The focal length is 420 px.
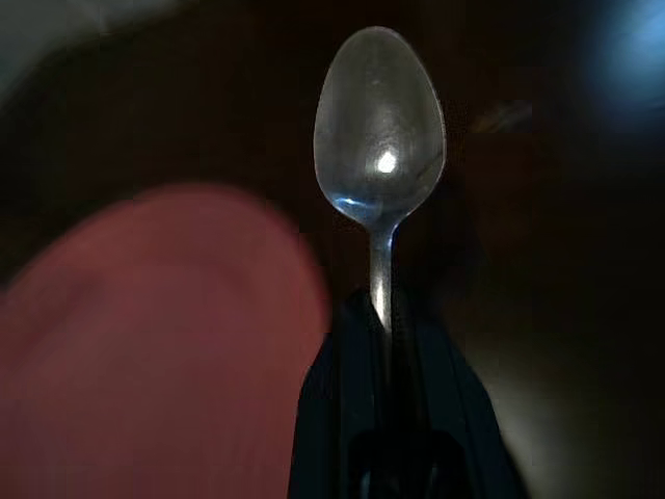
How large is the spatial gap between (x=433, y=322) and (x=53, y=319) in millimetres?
224

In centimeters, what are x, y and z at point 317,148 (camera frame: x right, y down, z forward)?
(-0.5, -3.0, 12.8)

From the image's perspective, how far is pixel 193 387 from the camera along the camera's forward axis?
17.0 centimetres

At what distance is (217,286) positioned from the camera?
19.2 cm

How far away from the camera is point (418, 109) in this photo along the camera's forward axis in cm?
11.8

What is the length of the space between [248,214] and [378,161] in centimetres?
10.7

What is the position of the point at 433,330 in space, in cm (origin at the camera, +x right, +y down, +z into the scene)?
(2.0, 1.7, 8.5)

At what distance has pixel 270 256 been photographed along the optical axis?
185 millimetres

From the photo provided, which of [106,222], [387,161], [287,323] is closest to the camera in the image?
[387,161]

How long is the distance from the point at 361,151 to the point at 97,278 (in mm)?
185

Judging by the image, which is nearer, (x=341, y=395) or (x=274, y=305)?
(x=341, y=395)

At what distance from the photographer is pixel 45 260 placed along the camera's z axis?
25.2 centimetres

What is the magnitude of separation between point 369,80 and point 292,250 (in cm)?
8.5

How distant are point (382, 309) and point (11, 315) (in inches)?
9.57

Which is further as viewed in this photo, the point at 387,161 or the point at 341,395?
the point at 387,161

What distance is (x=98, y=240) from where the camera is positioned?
24.5 cm

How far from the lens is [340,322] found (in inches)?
3.62

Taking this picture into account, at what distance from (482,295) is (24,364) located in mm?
229

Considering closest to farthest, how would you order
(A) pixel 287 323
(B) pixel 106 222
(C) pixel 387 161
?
(C) pixel 387 161 < (A) pixel 287 323 < (B) pixel 106 222

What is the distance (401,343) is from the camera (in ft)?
0.28

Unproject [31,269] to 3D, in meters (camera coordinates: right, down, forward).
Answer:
(-0.183, 0.014, 0.253)

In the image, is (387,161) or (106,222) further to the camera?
(106,222)

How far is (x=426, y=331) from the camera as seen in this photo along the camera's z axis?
0.08 m
